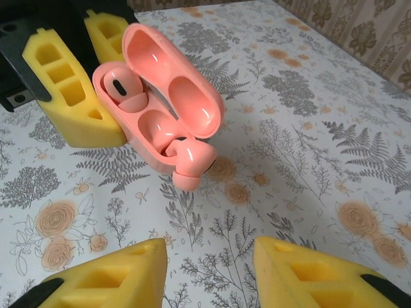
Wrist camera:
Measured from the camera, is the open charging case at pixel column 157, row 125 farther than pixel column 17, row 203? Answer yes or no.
no
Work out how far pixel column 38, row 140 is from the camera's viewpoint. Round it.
around 34 cm
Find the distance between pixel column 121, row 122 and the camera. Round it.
around 11 cm
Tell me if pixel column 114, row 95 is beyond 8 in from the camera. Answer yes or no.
no
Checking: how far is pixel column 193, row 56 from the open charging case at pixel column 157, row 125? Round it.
around 42 cm
